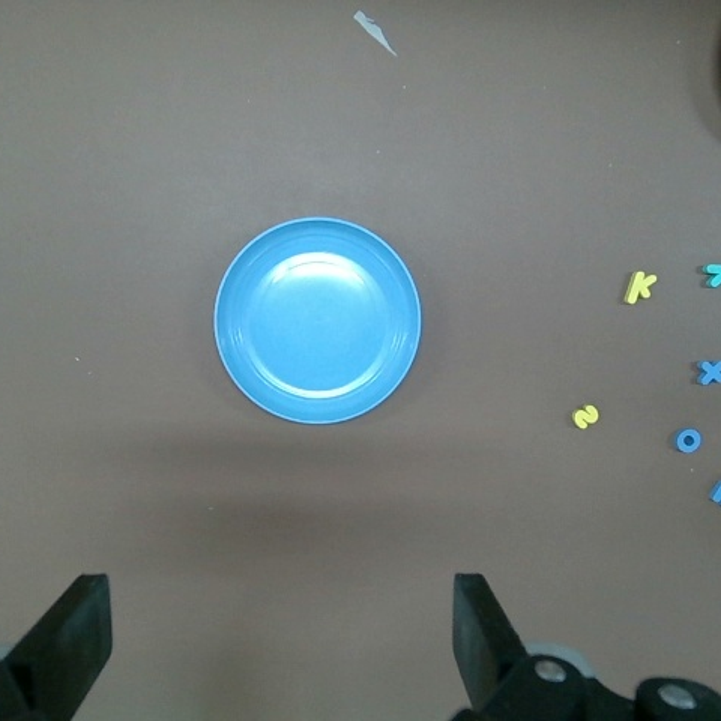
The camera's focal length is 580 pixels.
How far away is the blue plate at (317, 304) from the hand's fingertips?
42.6 centimeters

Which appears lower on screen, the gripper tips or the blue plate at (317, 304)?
the gripper tips

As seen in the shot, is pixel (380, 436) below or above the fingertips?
above

